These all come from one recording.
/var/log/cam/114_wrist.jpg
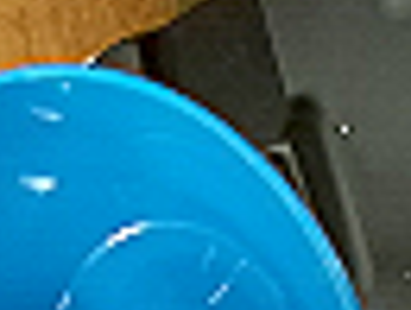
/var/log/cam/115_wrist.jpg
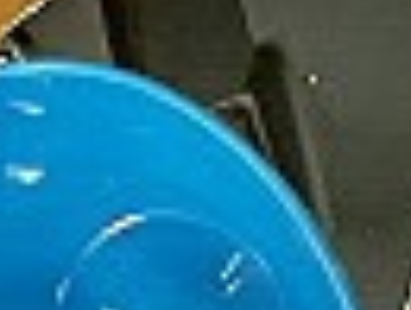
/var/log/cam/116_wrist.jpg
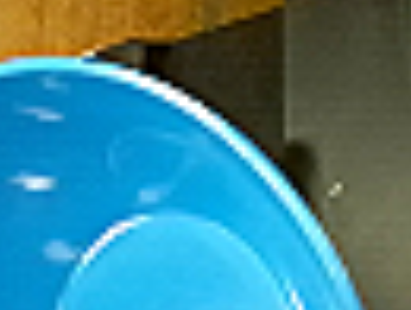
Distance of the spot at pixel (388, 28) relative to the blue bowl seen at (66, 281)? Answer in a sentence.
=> The segment joining the blue bowl seen at (66, 281) and the spot at pixel (388, 28) has a length of 0.412 m.
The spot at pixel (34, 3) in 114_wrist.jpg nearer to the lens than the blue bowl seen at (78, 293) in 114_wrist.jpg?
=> no
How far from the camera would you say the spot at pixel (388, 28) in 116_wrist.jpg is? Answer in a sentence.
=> The spot at pixel (388, 28) in 116_wrist.jpg is at a depth of 0.516 m.
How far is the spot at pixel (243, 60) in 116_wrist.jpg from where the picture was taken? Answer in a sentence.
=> The spot at pixel (243, 60) in 116_wrist.jpg lies at roughly 0.647 m from the camera.
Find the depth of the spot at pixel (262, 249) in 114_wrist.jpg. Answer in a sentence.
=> Relative to the camera, the spot at pixel (262, 249) in 114_wrist.jpg sits at a depth of 0.161 m.
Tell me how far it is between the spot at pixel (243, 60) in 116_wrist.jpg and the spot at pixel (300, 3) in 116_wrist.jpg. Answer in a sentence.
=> The spot at pixel (243, 60) in 116_wrist.jpg and the spot at pixel (300, 3) in 116_wrist.jpg sit about 0.097 m from each other.
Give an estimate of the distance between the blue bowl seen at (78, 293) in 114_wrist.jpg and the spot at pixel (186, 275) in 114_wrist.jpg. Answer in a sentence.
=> Measured point to point, the blue bowl seen at (78, 293) in 114_wrist.jpg and the spot at pixel (186, 275) in 114_wrist.jpg are 0.042 m apart.
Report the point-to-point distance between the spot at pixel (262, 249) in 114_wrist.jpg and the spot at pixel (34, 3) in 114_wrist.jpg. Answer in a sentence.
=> The estimated distance from the spot at pixel (34, 3) in 114_wrist.jpg to the spot at pixel (262, 249) in 114_wrist.jpg is 1.216 m.
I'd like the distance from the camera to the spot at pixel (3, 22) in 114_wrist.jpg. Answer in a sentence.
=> The camera sees the spot at pixel (3, 22) in 114_wrist.jpg at a depth of 1.333 m.
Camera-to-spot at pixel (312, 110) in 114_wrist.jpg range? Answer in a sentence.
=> The distance from the camera to the spot at pixel (312, 110) in 114_wrist.jpg is 0.575 m.
